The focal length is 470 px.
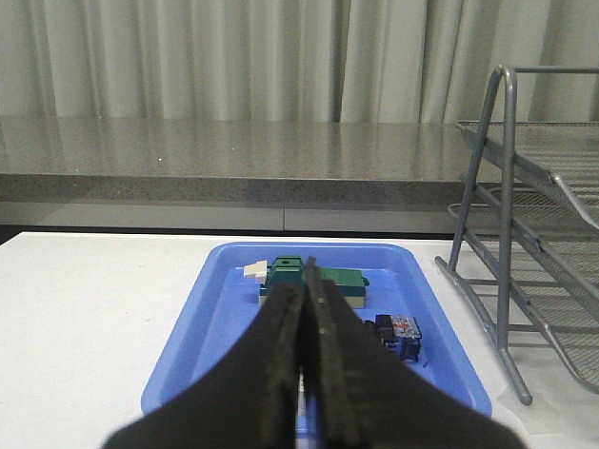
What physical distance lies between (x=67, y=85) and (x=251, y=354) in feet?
4.55

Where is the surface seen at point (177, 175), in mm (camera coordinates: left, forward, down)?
(188, 719, -76)

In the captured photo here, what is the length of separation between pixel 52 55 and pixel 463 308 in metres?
1.21

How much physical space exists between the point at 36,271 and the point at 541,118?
4.140 ft

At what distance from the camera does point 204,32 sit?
4.026 feet

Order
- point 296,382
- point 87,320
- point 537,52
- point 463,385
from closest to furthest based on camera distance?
point 296,382
point 463,385
point 87,320
point 537,52

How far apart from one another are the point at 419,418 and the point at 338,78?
1.30m

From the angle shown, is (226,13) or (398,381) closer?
(398,381)

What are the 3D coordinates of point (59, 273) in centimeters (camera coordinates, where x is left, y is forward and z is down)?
(31.1, 61.6, 6.3)

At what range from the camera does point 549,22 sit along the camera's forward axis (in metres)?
1.18

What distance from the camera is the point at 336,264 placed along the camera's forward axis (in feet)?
2.06

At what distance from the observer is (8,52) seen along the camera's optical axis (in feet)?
4.04

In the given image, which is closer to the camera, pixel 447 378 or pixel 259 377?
pixel 259 377

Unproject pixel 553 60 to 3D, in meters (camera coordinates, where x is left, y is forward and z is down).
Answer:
(-0.670, 1.220, -0.433)

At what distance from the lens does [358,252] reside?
62.4 cm

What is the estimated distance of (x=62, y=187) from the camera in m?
0.72

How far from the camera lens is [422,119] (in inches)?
50.75

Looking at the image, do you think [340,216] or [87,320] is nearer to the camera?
[87,320]

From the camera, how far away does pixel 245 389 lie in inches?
2.83

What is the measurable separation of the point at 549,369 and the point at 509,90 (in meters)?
0.26

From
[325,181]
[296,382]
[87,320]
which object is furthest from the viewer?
[325,181]

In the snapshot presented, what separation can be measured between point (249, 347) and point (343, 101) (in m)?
1.25

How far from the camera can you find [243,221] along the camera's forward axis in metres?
0.74
